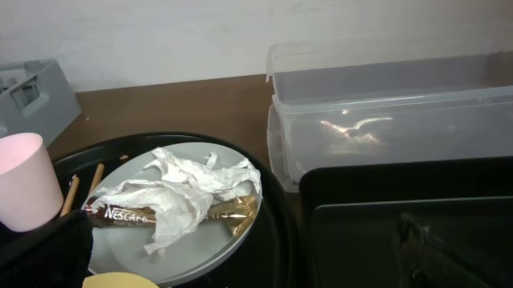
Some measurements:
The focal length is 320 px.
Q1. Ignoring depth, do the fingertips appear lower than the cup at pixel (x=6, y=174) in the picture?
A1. Yes.

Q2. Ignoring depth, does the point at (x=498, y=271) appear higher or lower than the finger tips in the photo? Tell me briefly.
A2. In the photo, the point at (x=498, y=271) appears lower than the finger tips.

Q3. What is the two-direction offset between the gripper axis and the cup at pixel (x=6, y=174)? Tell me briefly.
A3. Shift 21.5 centimetres left and 9.9 centimetres down.

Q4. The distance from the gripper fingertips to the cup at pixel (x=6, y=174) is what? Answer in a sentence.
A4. The cup at pixel (x=6, y=174) lies roughly 28.7 centimetres from the fingertips.

